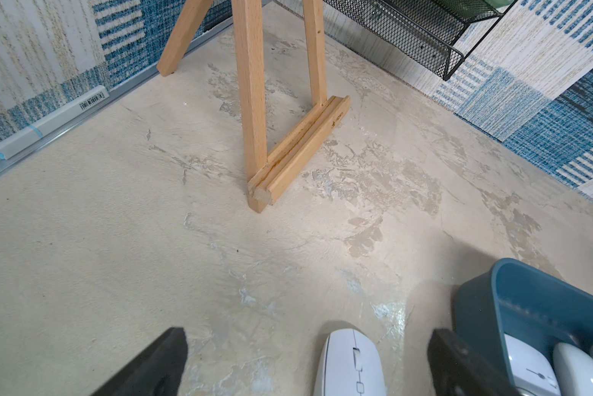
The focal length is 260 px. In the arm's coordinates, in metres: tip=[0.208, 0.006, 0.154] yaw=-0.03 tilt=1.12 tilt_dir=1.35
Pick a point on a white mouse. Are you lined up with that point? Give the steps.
White mouse: pixel (349, 394)
Spot straight below the gripper: (247, 364)
Gap right in the image ~ 0.074 m
Gap up in the image ~ -0.018 m
Image right, in the arm's axes = (cos(yaw), sin(yaw)) = (cos(-0.03), sin(-0.03)) = (1.000, -0.030)
Image up, in the arm's axes = (-sin(yaw), cos(yaw)) = (0.030, 1.000)
Move = gap right * image right + gap up * image up = 0.074 * (1.000, -0.030) + (-0.018) * (0.030, 1.000) = (0.073, -0.020) m
New position = tip + move = (0.208, 0.006) + (0.073, -0.020) = (0.281, -0.014) m
Length of the move = sqrt(0.073**2 + (-0.020)**2) = 0.076 m
Lined up (within 0.02 m)? 0.076 >= 0.02, so no
